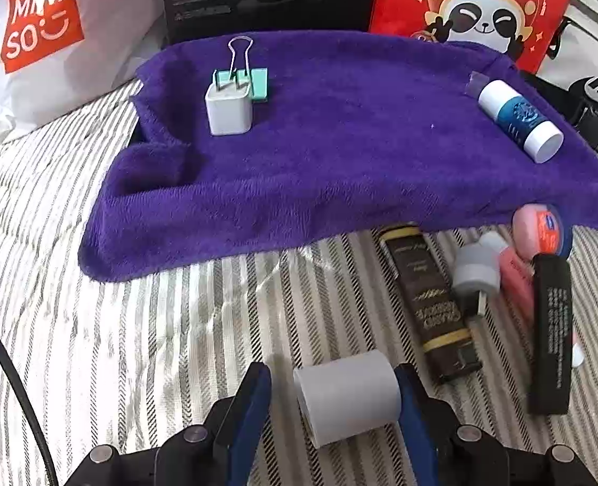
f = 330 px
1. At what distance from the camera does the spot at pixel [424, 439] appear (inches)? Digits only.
2.7
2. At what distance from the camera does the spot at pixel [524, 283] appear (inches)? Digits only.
5.3
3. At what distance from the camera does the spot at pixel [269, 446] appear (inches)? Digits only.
4.1
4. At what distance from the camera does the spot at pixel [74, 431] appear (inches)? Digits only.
4.0
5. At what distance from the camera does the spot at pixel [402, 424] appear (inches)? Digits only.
3.6
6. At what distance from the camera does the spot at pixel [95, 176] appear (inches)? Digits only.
7.6
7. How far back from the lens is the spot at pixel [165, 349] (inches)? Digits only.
5.0
